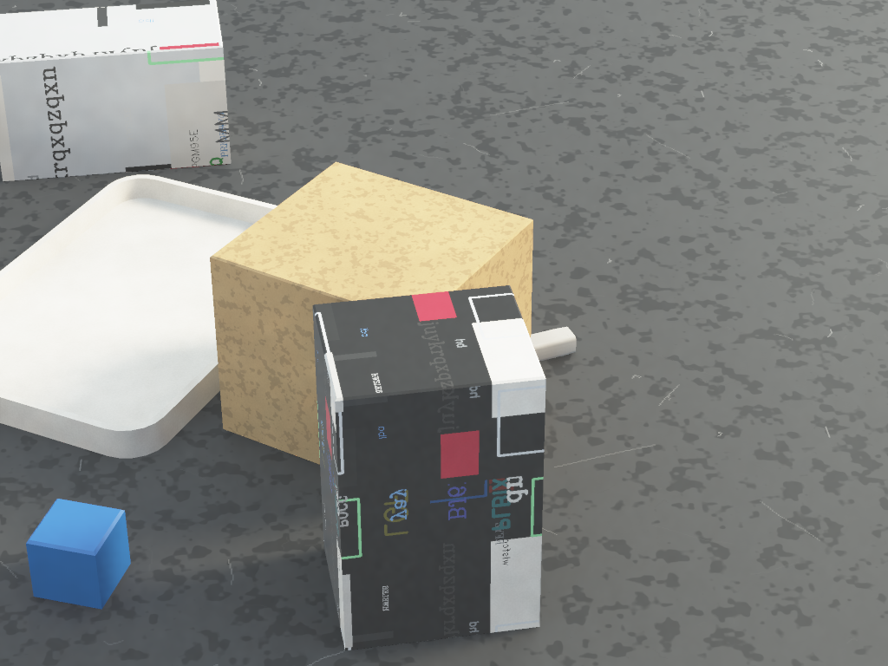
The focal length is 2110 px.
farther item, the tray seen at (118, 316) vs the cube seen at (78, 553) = tray
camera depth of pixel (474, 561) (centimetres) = 80.7
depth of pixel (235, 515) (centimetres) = 89.2
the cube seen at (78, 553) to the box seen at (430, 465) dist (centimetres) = 15.2
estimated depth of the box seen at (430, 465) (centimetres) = 77.8
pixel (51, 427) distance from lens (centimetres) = 93.5
